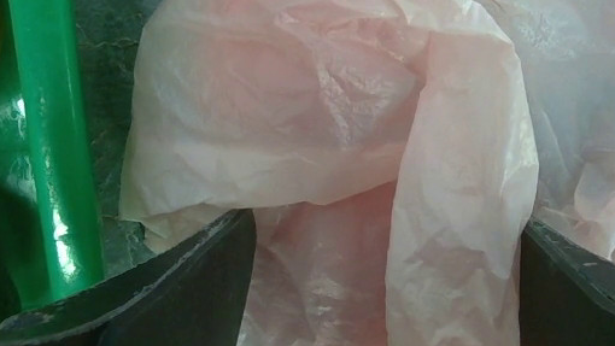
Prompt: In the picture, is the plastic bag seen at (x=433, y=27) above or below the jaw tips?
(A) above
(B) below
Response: A

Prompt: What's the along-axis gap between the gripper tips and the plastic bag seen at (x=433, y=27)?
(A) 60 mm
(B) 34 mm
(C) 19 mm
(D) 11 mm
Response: B

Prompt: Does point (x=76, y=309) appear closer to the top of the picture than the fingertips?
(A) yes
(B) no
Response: B

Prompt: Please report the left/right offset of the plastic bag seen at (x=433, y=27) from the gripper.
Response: right by 15 mm

